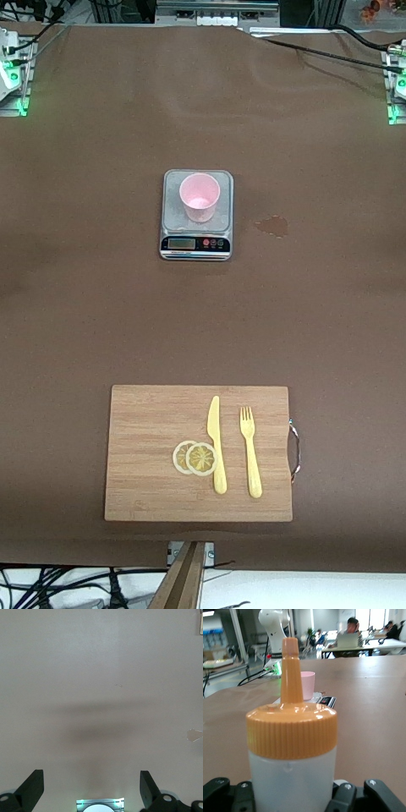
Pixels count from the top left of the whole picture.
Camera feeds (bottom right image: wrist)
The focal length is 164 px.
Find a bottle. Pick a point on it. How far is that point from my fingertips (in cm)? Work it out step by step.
Where the fingertips would meet: pixel (300, 770), depth ≈ 16.4 cm
Bottle: pixel (291, 736), depth ≈ 6.7 cm
Ahead = object depth − fingertip depth = 6.7 − 16.4 = -9.7 cm
Right of the fingertips ≈ 0.3 cm
Down from the fingertips ≈ -5.0 cm
Total distance = √(ahead² + right² + down²) = √((-9.7)² + 0.3² + (-5.0)²) = 10.9 cm
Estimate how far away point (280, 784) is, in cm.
7.0
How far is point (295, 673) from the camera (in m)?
0.087
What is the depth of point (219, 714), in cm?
59.6
